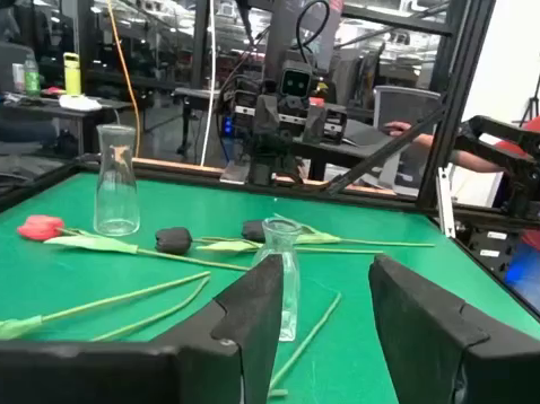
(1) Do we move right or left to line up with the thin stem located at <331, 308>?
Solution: right
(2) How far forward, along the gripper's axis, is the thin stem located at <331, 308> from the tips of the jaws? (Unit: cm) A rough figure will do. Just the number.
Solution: 24
